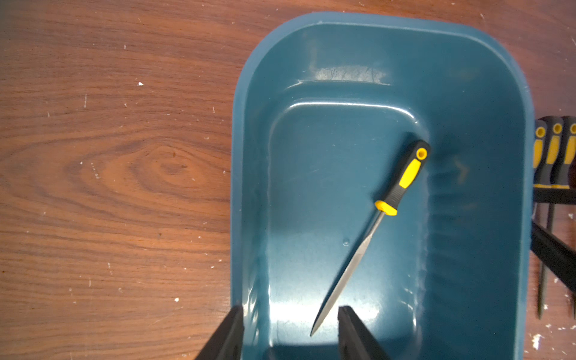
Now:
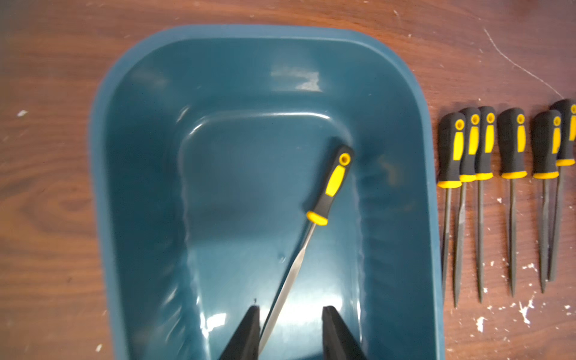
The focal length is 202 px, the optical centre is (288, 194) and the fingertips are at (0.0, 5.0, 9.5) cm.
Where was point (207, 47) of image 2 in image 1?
[333, 32]
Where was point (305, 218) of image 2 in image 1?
[373, 208]
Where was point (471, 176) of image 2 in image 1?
[546, 186]
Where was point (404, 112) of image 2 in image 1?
[503, 112]
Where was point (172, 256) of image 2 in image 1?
[255, 225]
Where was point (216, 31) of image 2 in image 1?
[347, 19]
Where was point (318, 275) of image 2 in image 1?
[379, 265]
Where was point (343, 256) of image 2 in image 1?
[404, 249]
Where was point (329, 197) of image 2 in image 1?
[402, 189]
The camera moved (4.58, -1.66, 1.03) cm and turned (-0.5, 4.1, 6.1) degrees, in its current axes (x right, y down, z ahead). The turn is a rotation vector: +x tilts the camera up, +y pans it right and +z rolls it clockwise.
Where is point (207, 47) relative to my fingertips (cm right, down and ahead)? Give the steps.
Match in image 1: (333, 32)
Lens distortion: small
Without the rotation = (333, 32) rotated by (0.5, -4.1, -6.1) degrees = (301, 28)
Shift in x = 301 - 207 = 94 px
Pixels from centre = 301 - 288 = 13 px
Depth = (focal length * move right - pixels from centre * move ahead) / shift = (202 * 4.58 - 13 * 1.03) / 94 = (925.16 - 13.39) / 94 = 911.77 / 94 = 9.7 cm
Right of the camera: about -3.9 cm
Down from the camera: about -6.6 cm
From the fingertips = (right, down, depth) - fingertips = (-3.9, -6.6, 9.7) - (0.0, 5.0, 9.5) = (-3.9, -11.6, 0.2) cm
Is that point where the fingertips would close? no
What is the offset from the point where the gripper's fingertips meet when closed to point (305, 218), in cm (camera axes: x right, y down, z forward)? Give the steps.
Match in image 1: (373, 208)
Lens distortion: small
Without the rotation = (373, 208) rotated by (0.5, -4.1, -6.1) degrees = (357, 198)
Shift in x = 357 - 305 = 52 px
Pixels from centre = 357 - 288 = 69 px
Depth = (focal length * move right - pixels from centre * move ahead) / shift = (202 * 4.58 - 69 * 1.03) / 52 = (925.16 - 71.07) / 52 = 854.09 / 52 = 16.4 cm
Right of the camera = (x - centre x) * depth / focal length = (305 - 288) * 16.4 / 202 = 1.4 cm
Down from the camera = (y - centre y) * depth / focal length = (218 - 194) * 16.4 / 202 = 1.9 cm
From the fingertips = (right, down, depth) - fingertips = (1.4, 1.9, 16.4) - (0.0, 5.0, 9.5) = (1.4, -3.1, 6.9) cm
Is that point where the fingertips would close? no
